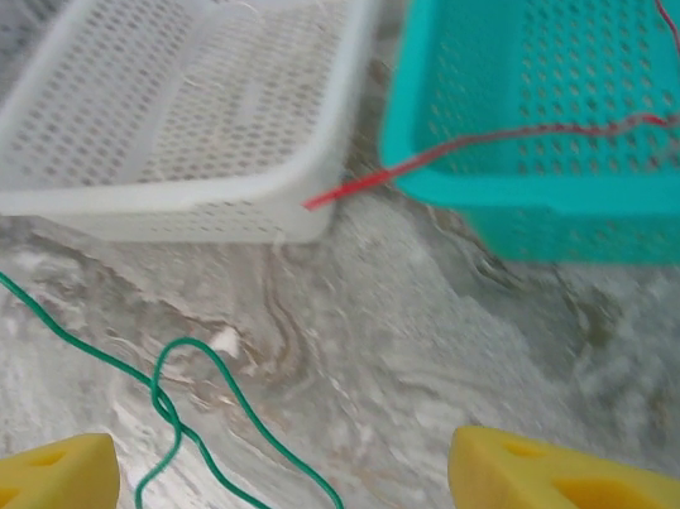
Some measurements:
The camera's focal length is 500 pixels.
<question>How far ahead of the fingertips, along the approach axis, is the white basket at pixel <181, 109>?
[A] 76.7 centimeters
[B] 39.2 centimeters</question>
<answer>[B] 39.2 centimeters</answer>
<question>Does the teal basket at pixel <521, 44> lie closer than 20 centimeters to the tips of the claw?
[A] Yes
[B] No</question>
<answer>[B] No</answer>
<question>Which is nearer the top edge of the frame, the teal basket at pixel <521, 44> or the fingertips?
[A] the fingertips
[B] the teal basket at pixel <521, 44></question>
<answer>[B] the teal basket at pixel <521, 44></answer>
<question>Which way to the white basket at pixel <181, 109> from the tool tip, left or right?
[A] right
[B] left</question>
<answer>[B] left</answer>
